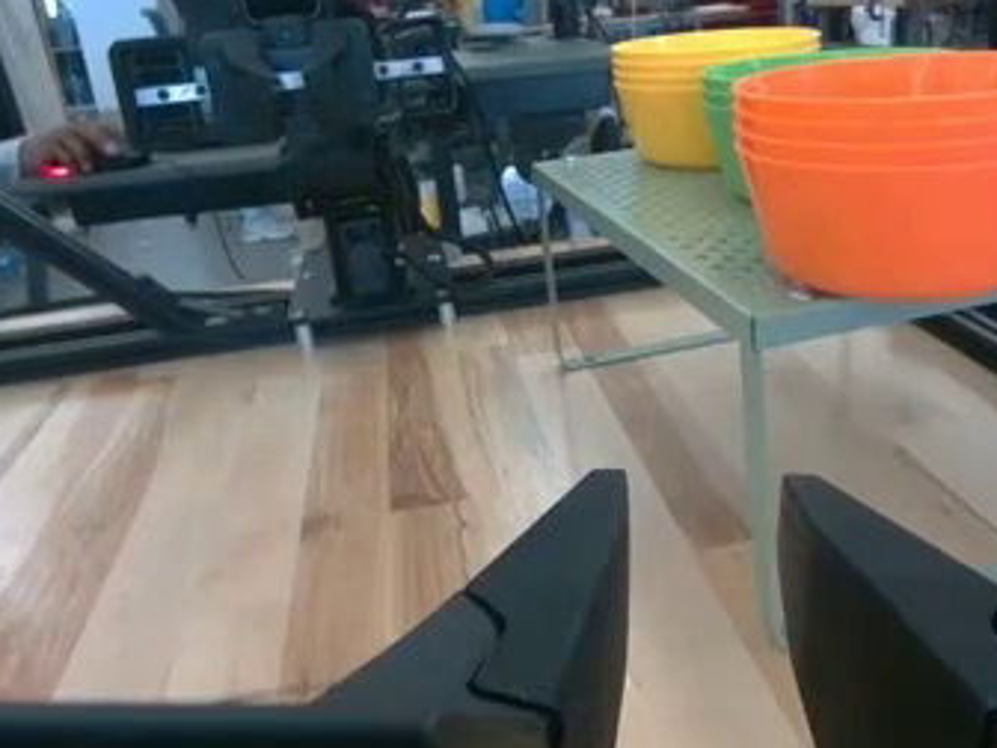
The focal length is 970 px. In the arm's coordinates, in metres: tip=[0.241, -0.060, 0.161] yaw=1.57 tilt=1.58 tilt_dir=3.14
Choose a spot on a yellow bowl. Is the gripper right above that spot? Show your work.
Yellow bowl: at (663, 114)
Where the gripper would land: below the image
Error right in the image ≈ 0.013 m
Error up in the image ≈ 0.443 m
Image right, in the arm's axes = (cos(yaw), sin(yaw)) = (cos(1.57), sin(1.57)) = (0.001, 1.000)
Image up, in the arm's axes = (-sin(yaw), cos(yaw)) = (-1.000, 0.001)
Move = error right · image right + error up · image up = 0.013 · (0.001, 1.000) + 0.443 · (-1.000, 0.001) = (-0.443, 0.013) m
Goal = tip + move = (0.241, -0.060) + (-0.443, 0.013) = (-0.202, -0.047) m
Length of the move = √((-0.443)² + 0.013²) = 0.443 m
Lined up (within 0.02 m)? 0.443 ≥ 0.02, so no
